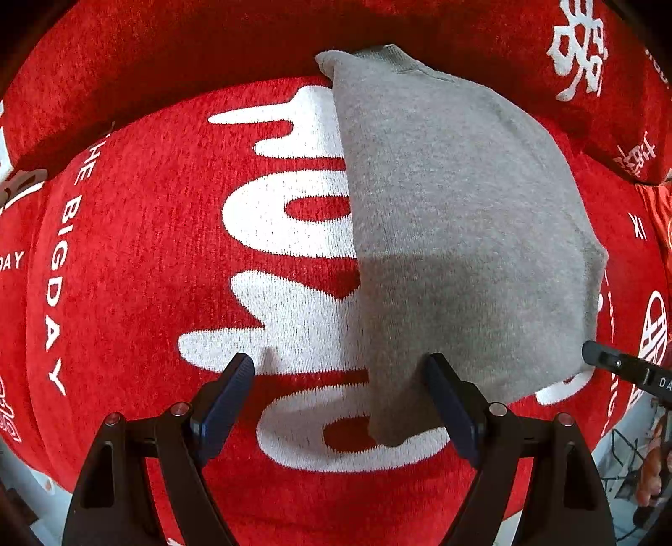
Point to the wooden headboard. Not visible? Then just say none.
none
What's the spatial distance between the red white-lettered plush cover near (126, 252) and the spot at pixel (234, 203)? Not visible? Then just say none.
9.0 cm.
